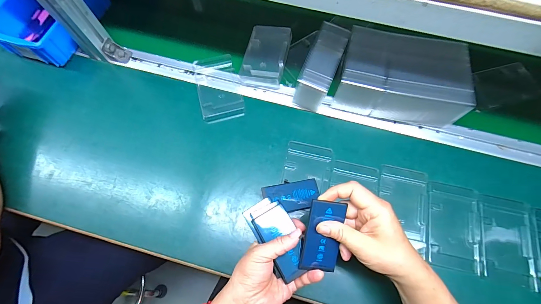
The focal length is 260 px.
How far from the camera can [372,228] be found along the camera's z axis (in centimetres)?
29.2

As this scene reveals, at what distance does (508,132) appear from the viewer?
3.338ft

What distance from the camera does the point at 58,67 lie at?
502 millimetres

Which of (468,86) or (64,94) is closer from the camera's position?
(468,86)

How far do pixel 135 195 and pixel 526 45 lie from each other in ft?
1.844

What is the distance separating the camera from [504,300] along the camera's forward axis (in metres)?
0.384

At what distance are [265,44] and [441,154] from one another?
0.375 meters

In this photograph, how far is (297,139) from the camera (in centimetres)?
45.5

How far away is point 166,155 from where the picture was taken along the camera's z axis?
0.448 meters

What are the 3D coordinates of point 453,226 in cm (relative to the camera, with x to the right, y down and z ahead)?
(28.8, 11.8, 41.3)

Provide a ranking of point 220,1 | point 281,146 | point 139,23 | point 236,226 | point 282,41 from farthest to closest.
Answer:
point 220,1
point 139,23
point 282,41
point 281,146
point 236,226

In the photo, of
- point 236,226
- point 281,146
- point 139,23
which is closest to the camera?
point 236,226

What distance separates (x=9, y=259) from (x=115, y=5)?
0.599 m

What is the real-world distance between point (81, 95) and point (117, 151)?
14.7 cm

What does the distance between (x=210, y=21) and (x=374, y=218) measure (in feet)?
2.602

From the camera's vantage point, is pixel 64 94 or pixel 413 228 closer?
pixel 413 228

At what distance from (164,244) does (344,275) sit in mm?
276

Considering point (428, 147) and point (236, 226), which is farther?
point (428, 147)

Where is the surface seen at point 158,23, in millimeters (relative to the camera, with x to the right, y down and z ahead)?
(-324, -371, 757)

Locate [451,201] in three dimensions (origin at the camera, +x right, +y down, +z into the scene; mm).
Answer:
(287, 78, 417)

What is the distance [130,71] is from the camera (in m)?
0.519

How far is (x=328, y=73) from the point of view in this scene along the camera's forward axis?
16.43 inches

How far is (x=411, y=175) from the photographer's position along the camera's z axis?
0.433 metres
